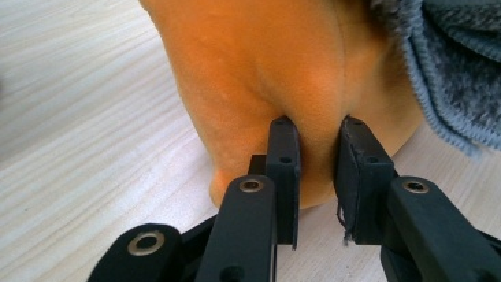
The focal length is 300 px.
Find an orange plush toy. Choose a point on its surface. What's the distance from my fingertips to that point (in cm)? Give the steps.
Where the fingertips would meet: pixel (315, 145), depth ≈ 11.4 cm
Orange plush toy: pixel (281, 49), depth ≈ 10.2 cm
Ahead = object depth − fingertip depth = 10.2 − 11.4 = -1.2 cm
Right of the fingertips ≈ -1.3 cm
Down from the fingertips ≈ -3.3 cm
Distance = √(ahead² + right² + down²) = √((-1.2)² + (-1.3)² + (-3.3)²) = 3.7 cm
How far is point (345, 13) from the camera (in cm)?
10.2
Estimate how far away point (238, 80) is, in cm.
9.7
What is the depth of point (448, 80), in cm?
11.4
